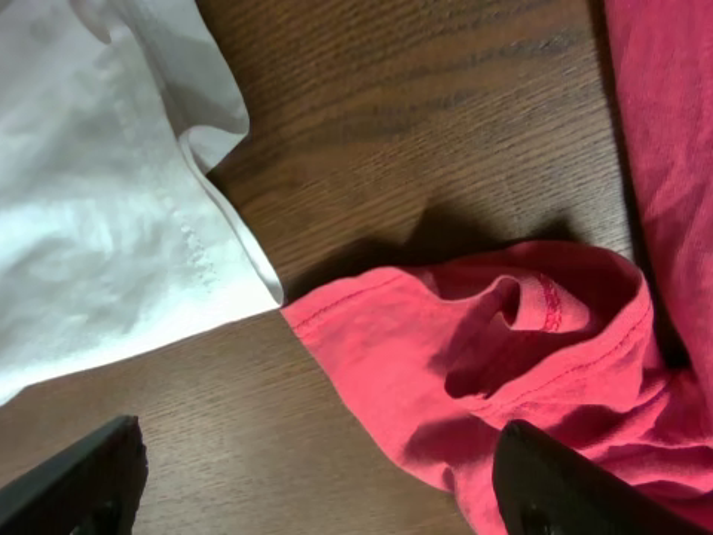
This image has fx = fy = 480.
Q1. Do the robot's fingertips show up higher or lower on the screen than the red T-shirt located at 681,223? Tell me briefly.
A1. In the shot, the robot's fingertips appear lower than the red T-shirt located at 681,223.

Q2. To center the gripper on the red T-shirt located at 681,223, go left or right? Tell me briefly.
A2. Right!

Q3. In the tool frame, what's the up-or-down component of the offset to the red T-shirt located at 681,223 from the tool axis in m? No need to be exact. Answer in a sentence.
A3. Go 0.02 metres up.

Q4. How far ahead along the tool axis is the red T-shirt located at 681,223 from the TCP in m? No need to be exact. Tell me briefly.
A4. Roughly 0.07 metres ahead of the tips.

